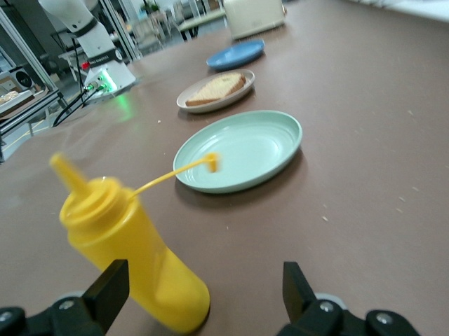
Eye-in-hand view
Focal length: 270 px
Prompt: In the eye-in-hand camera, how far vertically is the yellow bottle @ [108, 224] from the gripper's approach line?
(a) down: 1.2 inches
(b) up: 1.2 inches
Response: (b) up: 1.2 inches

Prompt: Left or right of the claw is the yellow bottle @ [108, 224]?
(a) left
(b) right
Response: (a) left

